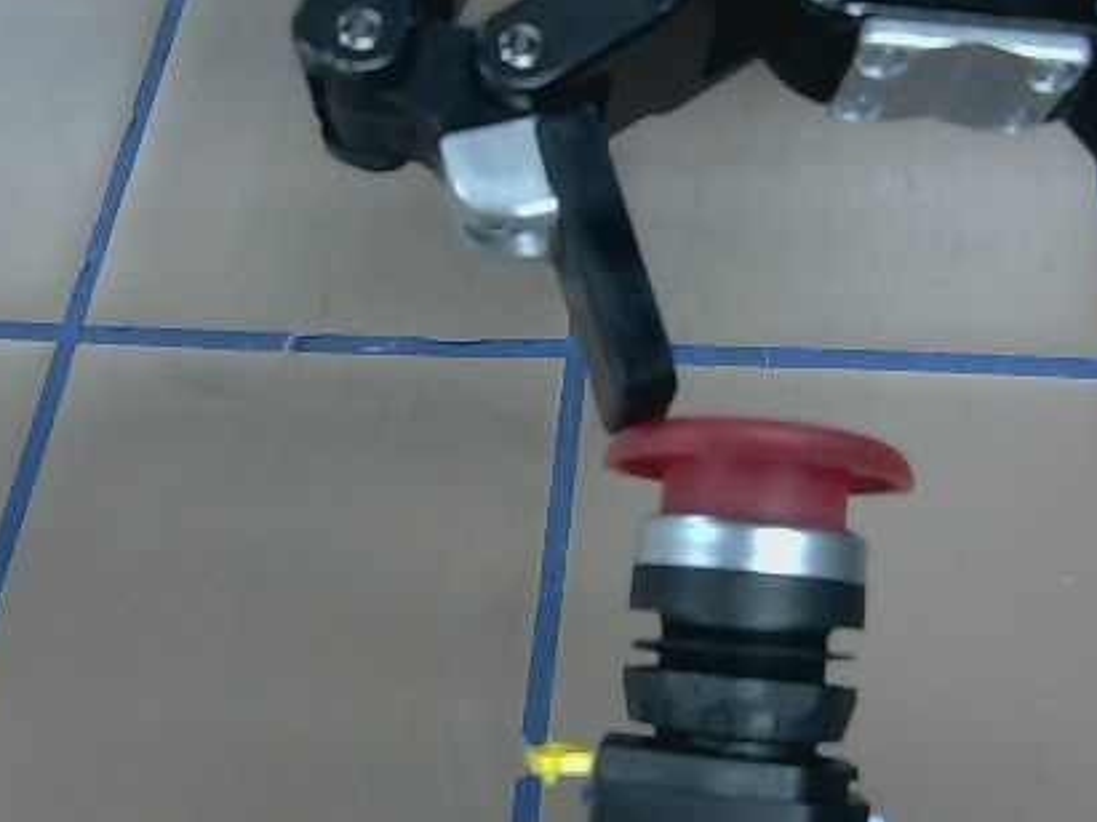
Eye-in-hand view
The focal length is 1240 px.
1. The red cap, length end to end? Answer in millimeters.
about 36 mm
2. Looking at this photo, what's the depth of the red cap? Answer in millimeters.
about 143 mm
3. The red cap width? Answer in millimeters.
about 12 mm
